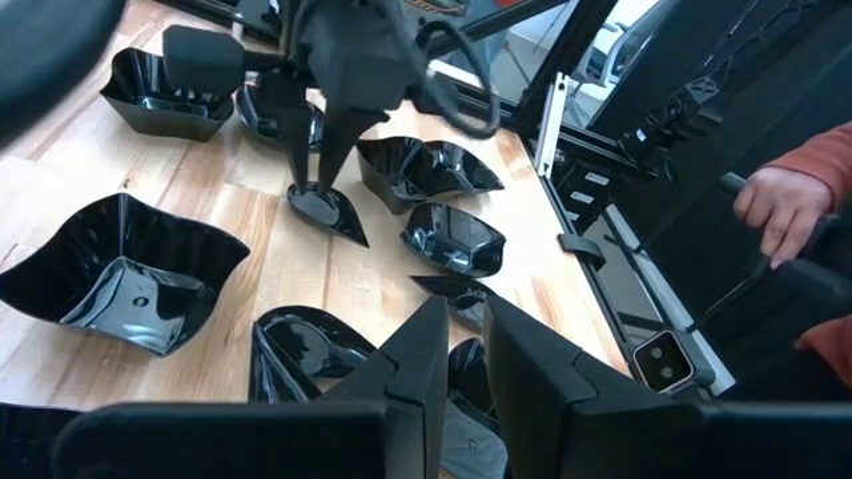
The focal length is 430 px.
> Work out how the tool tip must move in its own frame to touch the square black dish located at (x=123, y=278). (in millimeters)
Left by 192 millimeters, down by 50 millimeters, forward by 133 millimeters.
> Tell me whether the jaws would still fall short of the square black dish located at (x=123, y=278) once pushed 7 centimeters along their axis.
Yes.
